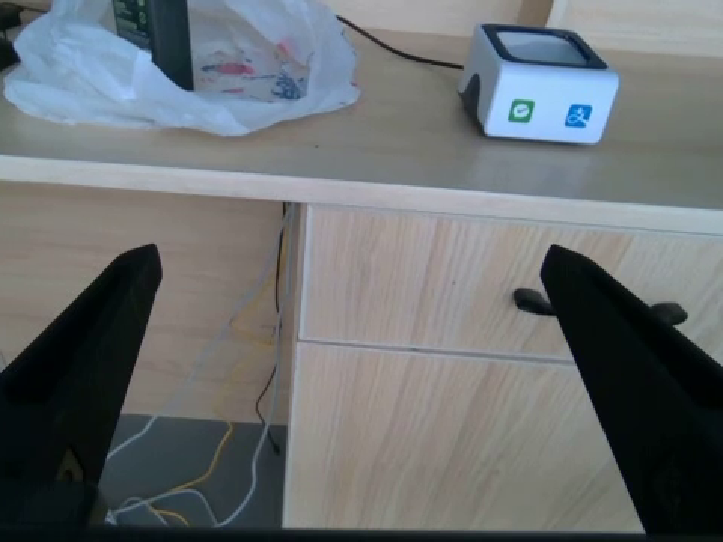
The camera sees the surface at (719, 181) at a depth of 391 millimeters.
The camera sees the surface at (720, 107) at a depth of 537 millimeters.
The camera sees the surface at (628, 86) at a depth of 564 millimeters.
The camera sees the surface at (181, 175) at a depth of 325 millimeters.
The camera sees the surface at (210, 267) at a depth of 904 millimeters.
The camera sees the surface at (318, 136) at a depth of 376 millimeters.
